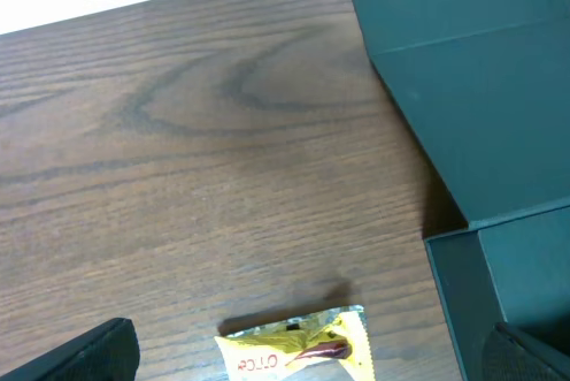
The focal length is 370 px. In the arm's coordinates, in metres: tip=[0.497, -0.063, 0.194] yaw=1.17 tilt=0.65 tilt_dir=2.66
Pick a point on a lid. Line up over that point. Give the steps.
Lid: pixel (538, 109)
Going straight down, the gripper lands at: (289, 298)
Error right in the image: about 0.179 m
Error up in the image: about 0.138 m
Image right, in the arm's axes = (cos(yaw), sin(yaw)) = (cos(1.17), sin(1.17)) = (0.390, 0.921)
Image up, in the arm's axes = (-sin(yaw), cos(yaw)) = (-0.921, 0.390)
Move = error right * image right + error up * image up = 0.179 * (0.390, 0.921) + 0.138 * (-0.921, 0.390) = (-0.057, 0.219) m
Goal = tip + move = (0.497, -0.063) + (-0.057, 0.219) = (0.440, 0.156) m
Distance to move = sqrt((-0.057)^2 + 0.219^2) = 0.226 m
Lined up before the move (within 0.02 m)? 0.226 >= 0.02, so no
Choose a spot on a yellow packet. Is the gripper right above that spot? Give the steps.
Yellow packet: pixel (270, 350)
Going straight down, the gripper lands at: (289, 298)
Error right in the image: about -0.013 m
Error up in the image: about -0.033 m
Image right, in the arm's axes = (cos(yaw), sin(yaw)) = (cos(1.17), sin(1.17)) = (0.390, 0.921)
Image up, in the arm's axes = (-sin(yaw), cos(yaw)) = (-0.921, 0.390)
Move = error right * image right + error up * image up = -0.013 * (0.390, 0.921) + (-0.033) * (-0.921, 0.390) = (0.025, -0.025) m
Goal = tip + move = (0.497, -0.063) + (0.025, -0.025) = (0.522, -0.088) m
Distance to move = sqrt(0.025^2 + (-0.025)^2) = 0.035 m
Lined up (within 0.02 m)? 0.035 >= 0.02, so no
